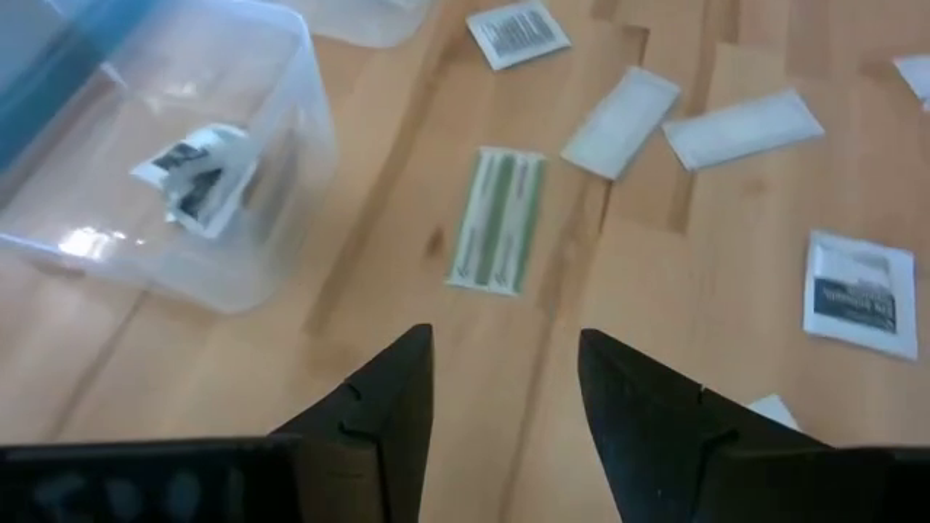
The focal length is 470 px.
Would sliding the square white packet at pixel (860, 299) a little leftward in the image bring it nearer to the greenish strip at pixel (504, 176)? Answer: yes
In the camera image, which one lacks the other on its right side: the greenish strip or the square white packet at pixel (860, 299)? Answer: the square white packet
Ranking the objects by how close they appear to the image's bottom edge, closest first, does the greenish strip rank above the square white packet at pixel (860, 299)? Answer: no
If each object's y is its pixel distance from the top edge of the image, which is nearer zero, the greenish strip or the square white packet at pixel (860, 299)? Answer: the greenish strip
